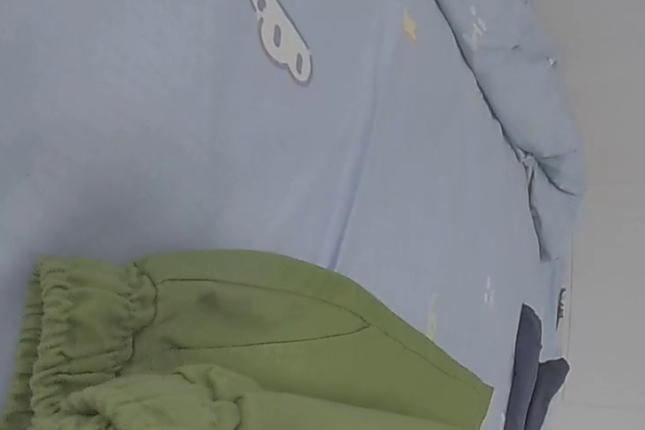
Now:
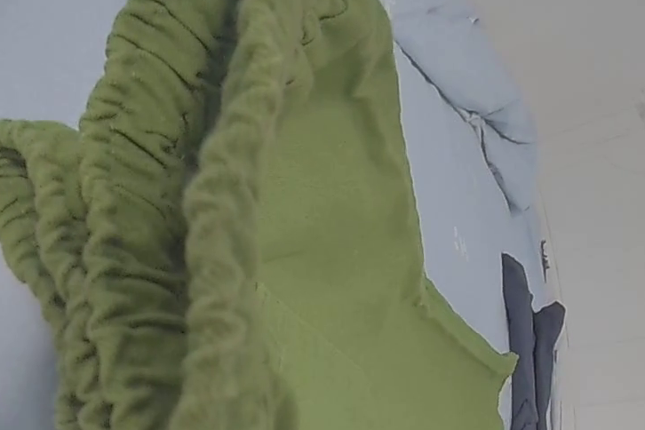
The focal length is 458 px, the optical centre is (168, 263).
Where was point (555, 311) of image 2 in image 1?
[559, 367]
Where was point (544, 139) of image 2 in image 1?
[587, 188]
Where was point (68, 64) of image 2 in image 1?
[156, 86]
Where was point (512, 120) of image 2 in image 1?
[565, 168]
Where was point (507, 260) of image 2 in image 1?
[526, 312]
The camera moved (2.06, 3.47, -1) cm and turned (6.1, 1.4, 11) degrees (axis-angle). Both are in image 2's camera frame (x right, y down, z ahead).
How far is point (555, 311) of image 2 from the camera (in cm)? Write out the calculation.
Same point in image 1: (559, 367)
Lens distortion: too large to triangulate
Depth ≈ 65.5 cm
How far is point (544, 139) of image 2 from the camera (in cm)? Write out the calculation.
Same point in image 1: (587, 188)
Lens distortion: too large to triangulate
Depth ≈ 106.4 cm
